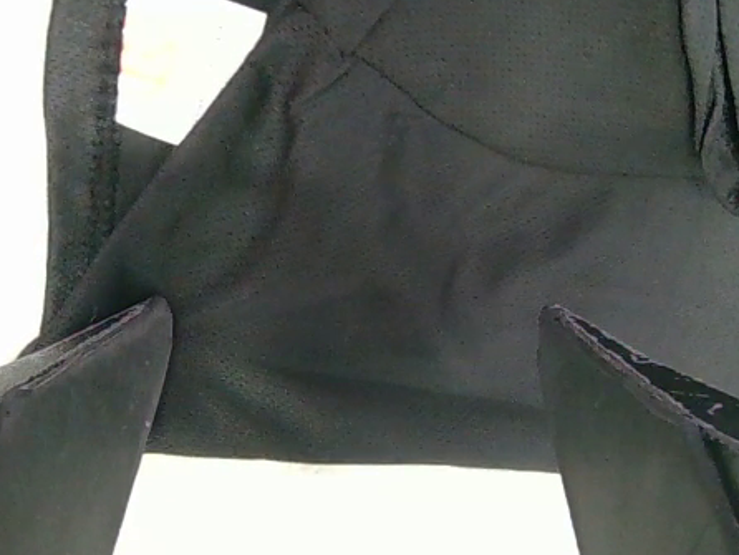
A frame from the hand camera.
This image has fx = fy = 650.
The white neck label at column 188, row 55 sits 0.128 metres from the camera.
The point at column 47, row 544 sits 0.100 metres from the camera.
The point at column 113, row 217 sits 0.140 metres from the camera.
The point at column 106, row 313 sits 0.146 metres from the camera.
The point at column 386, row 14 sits 0.135 metres from the camera.
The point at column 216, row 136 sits 0.136 metres from the camera.
